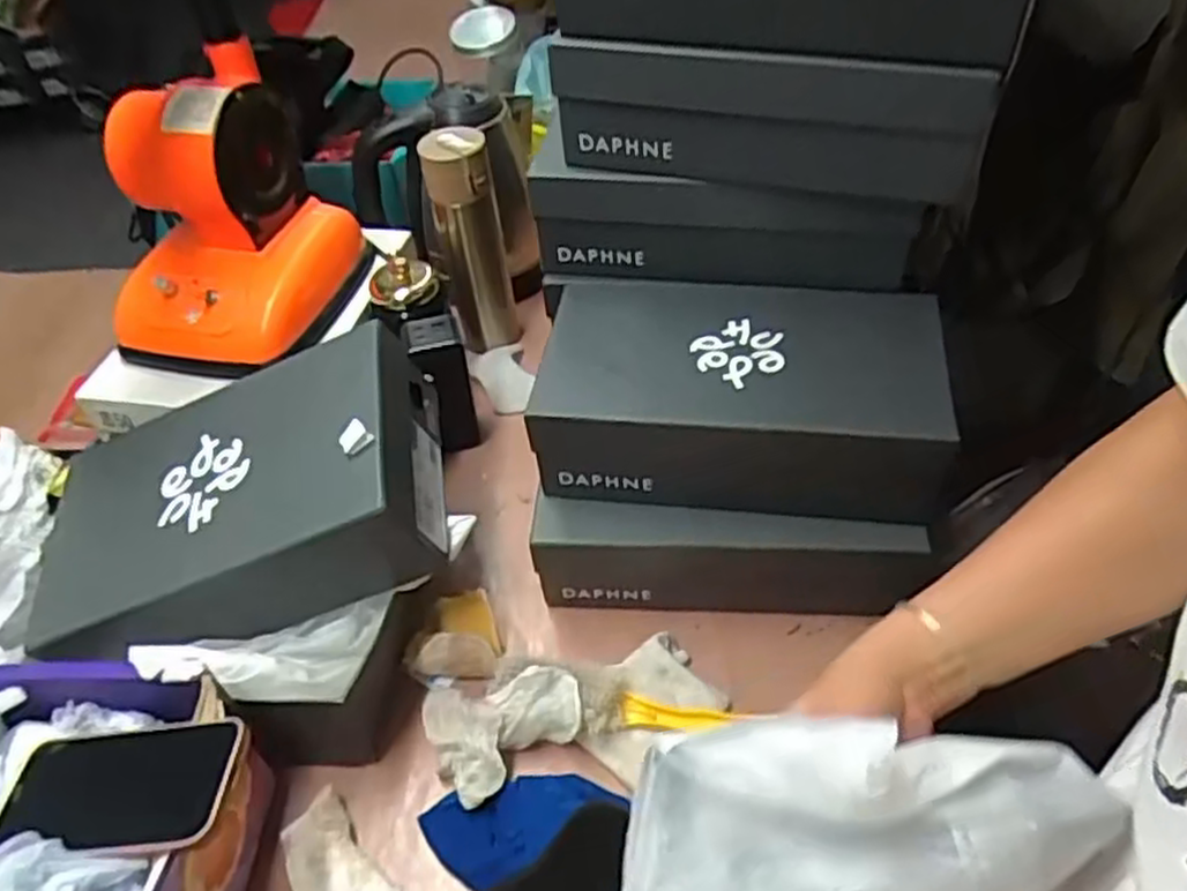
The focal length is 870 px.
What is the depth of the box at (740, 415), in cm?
69.2
